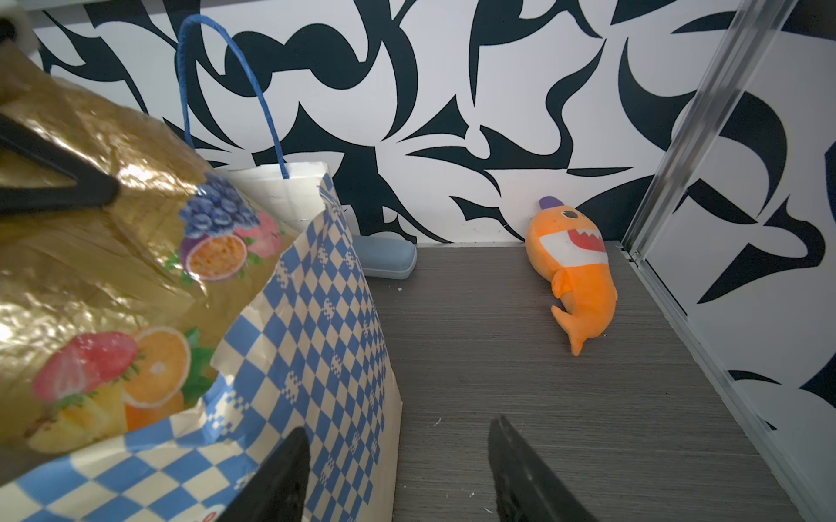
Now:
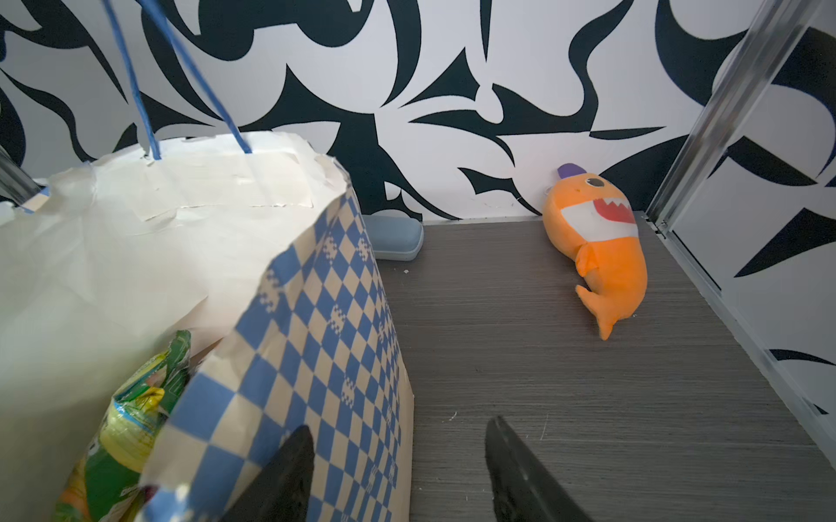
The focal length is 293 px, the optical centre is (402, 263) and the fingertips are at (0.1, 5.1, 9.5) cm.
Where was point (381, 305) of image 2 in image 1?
[366, 307]
